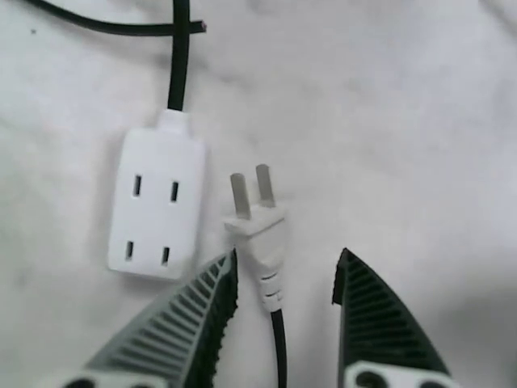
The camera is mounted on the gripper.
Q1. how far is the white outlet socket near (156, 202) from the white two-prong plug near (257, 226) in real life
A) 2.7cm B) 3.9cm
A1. B

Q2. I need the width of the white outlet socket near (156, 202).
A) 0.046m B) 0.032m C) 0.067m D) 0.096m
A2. B

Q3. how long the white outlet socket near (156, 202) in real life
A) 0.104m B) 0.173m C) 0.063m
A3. C

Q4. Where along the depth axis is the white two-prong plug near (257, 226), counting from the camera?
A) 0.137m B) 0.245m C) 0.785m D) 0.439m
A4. A

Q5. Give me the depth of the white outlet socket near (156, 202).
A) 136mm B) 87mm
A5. A

